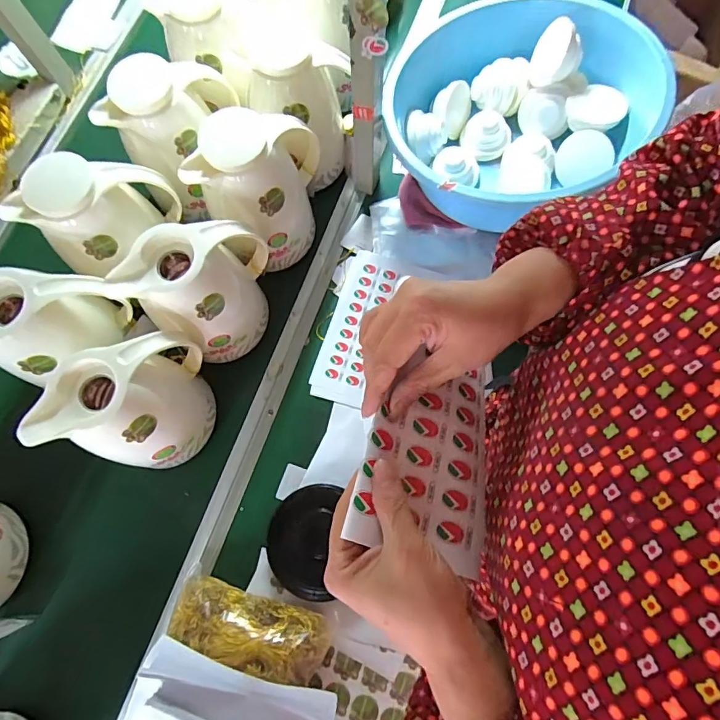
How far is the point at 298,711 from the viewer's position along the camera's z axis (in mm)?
454

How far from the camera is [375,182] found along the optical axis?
778mm

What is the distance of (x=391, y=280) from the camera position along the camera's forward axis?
698mm

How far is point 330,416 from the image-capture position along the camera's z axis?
64.8 centimetres

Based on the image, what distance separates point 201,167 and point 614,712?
60.7 cm

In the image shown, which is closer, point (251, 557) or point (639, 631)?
point (639, 631)

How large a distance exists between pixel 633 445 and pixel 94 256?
618 mm

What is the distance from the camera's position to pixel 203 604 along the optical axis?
1.742 ft

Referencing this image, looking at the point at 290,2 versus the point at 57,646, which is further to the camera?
the point at 290,2

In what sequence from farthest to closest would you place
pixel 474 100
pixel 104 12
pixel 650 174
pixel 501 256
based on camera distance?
pixel 104 12 > pixel 474 100 > pixel 501 256 > pixel 650 174

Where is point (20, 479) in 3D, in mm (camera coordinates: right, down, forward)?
(-507, 178, 660)

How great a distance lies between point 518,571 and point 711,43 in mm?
2314

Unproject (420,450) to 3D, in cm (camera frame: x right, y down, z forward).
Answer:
(4.4, 6.6, 32.4)

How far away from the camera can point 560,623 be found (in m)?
0.220

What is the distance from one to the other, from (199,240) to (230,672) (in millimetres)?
480

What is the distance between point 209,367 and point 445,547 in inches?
18.79

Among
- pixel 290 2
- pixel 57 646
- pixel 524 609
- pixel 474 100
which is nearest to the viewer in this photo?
pixel 524 609

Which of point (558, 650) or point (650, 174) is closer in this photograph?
point (558, 650)

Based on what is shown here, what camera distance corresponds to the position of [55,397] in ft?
1.566

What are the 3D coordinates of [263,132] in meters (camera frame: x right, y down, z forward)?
(-0.118, -0.277, 0.540)

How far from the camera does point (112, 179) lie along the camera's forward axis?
551mm

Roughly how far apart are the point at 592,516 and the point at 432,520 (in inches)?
4.41

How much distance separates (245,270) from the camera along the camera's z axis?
617 mm
